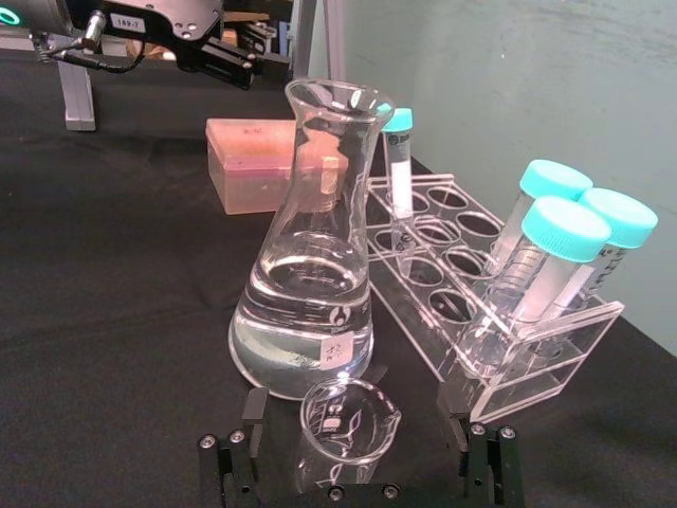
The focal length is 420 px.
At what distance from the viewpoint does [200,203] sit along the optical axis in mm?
363

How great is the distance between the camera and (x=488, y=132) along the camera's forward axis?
87.6cm

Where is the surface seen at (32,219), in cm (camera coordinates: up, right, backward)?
(2.7, -22.7, -30.8)

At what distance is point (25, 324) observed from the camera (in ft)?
0.772

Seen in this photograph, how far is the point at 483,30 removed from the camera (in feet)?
2.752

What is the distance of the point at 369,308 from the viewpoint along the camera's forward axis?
0.222 metres

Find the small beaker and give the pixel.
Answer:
(347, 423)

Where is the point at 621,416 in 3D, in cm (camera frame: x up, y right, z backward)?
(-9.9, 17.4, -25.3)

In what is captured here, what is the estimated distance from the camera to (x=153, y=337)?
0.795 feet

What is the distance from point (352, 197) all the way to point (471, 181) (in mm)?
831

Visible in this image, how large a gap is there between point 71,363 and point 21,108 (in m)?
0.374

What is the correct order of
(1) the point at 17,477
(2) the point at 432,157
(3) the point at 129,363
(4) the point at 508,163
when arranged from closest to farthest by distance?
(1) the point at 17,477 < (3) the point at 129,363 < (4) the point at 508,163 < (2) the point at 432,157

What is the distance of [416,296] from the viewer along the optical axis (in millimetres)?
269

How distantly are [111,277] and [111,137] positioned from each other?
0.227 metres

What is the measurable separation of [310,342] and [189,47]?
20.9 cm

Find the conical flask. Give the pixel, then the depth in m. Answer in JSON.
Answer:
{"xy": [307, 287], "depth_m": 0.195}

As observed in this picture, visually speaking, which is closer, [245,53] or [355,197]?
[355,197]

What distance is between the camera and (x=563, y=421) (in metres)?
0.243

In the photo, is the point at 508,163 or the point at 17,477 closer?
the point at 17,477
